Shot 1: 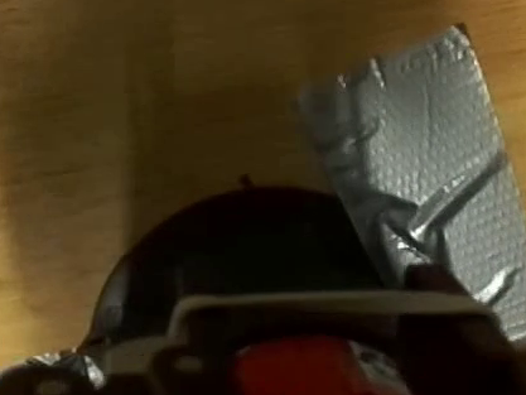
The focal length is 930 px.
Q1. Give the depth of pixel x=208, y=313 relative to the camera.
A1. Around 0.146 m.

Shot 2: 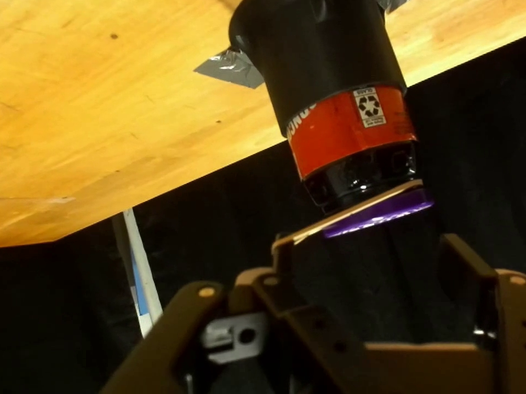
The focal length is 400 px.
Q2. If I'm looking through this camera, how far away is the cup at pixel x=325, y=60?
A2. Around 0.214 m.

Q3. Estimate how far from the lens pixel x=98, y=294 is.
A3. Around 0.914 m.

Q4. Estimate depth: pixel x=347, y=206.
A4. Around 0.219 m.

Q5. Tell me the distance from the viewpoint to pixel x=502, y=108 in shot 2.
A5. Around 0.630 m.

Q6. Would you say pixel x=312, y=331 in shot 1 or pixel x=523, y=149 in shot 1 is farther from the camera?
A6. Pixel x=523, y=149 in shot 1.

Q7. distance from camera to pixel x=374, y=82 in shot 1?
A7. Around 0.252 m.

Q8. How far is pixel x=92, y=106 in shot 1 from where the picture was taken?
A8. Around 0.249 m.

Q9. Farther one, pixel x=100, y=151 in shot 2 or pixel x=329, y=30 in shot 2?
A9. Pixel x=100, y=151 in shot 2.

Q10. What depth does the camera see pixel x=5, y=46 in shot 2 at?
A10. Around 0.210 m.

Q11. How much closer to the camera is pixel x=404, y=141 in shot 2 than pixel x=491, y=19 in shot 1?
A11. 0.042 m.

